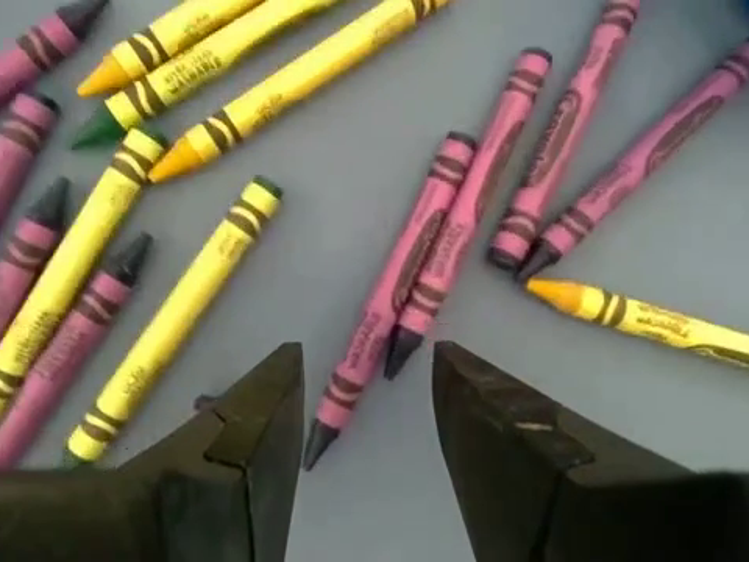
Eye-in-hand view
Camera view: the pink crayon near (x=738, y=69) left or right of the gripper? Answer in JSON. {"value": "right"}
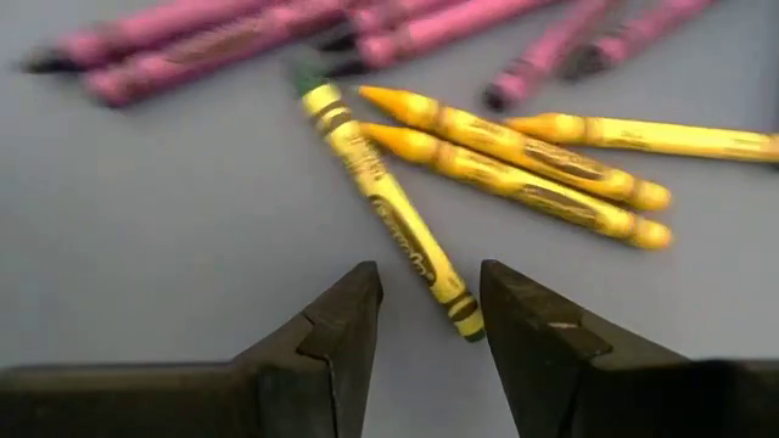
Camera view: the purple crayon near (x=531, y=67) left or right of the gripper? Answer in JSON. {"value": "right"}
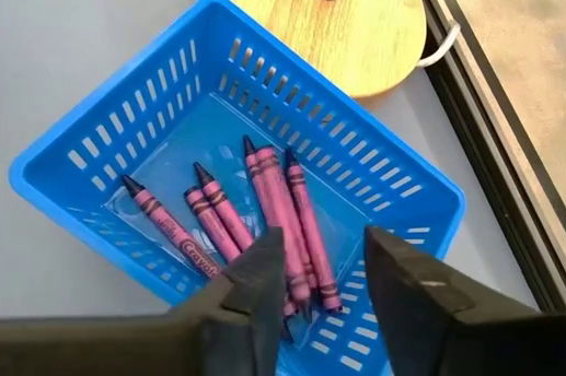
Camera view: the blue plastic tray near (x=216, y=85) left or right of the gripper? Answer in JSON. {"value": "left"}
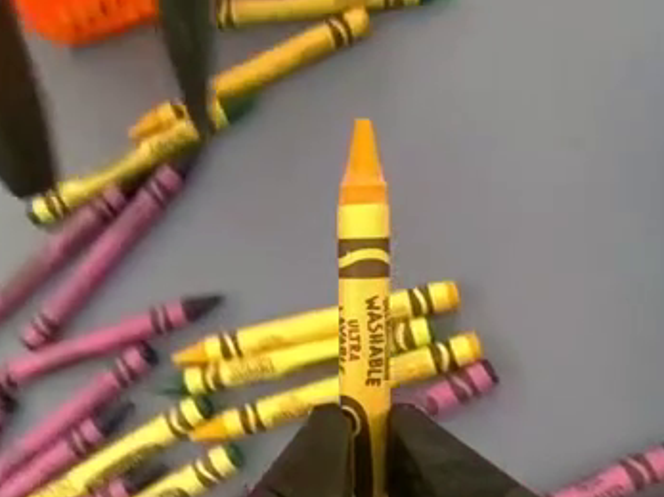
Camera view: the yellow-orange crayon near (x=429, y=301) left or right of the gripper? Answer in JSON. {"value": "right"}
